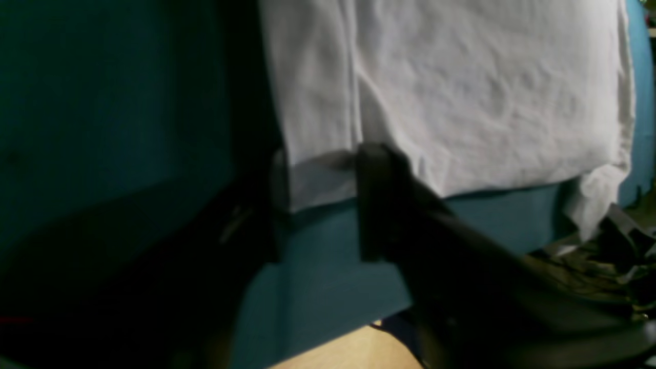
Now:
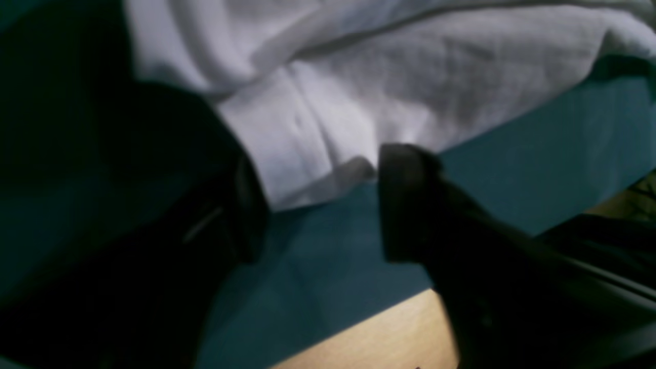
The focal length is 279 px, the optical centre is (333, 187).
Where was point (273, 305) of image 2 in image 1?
[316, 277]
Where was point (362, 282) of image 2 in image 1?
[390, 273]
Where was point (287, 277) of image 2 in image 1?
[334, 248]
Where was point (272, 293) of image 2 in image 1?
[318, 263]
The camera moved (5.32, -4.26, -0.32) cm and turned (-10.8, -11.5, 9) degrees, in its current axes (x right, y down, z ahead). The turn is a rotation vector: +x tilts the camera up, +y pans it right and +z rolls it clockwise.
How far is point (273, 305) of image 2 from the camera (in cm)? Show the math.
Match in image 1: (316, 277)
Lens distortion: small
Corrected for the turn = (316, 277) rotated by (10.8, 11.5, -9) degrees = (382, 220)
Parallax in x = 382 - 273 = 109 px
Pixels from centre = 382 - 333 = 49 px
Depth = (focal length * move right - pixels from centre * move ahead) / parallax = (279 * 5.32 - 49 * (-0.32)) / 109 = (1484.28 - (-15.68)) / 109 = 1499.96 / 109 = 13.8 cm
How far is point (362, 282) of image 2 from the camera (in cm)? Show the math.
Match in image 1: (390, 273)
Lens distortion: small
Corrected for the turn = (390, 273) rotated by (10.8, 11.5, -9) degrees = (458, 207)
Parallax in x = 458 - 362 = 96 px
Pixels from centre = 458 - 333 = 125 px
Depth = (focal length * move right - pixels from centre * move ahead) / parallax = (279 * 5.32 - 125 * (-0.32)) / 96 = (1484.28 - (-40)) / 96 = 1524.28 / 96 = 15.9 cm
